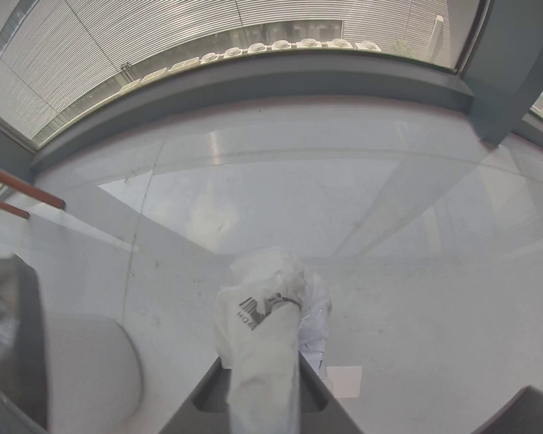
Q: Which object has the greater depth, the surface at (248, 189) or the surface at (177, 76)? Reply in plain English.
A: That would be the surface at (177, 76).
Q: Please give distance of the surface at (156, 176) from the surface at (123, 242). Reply in plain English.
A: Roughly 12.2 cm in a straight line.
Q: Depth of the surface at (304, 96) from the viewer? Reply in plain English.
A: 33.3 cm, roughly.
Q: Find the distance between the surface at (156, 176) and the camera. Reply in plain English.
A: It's 29.6 cm away.
Q: Give me the range from the camera to the surface at (123, 242). Reply in plain English.
A: The depth is 25.3 cm.
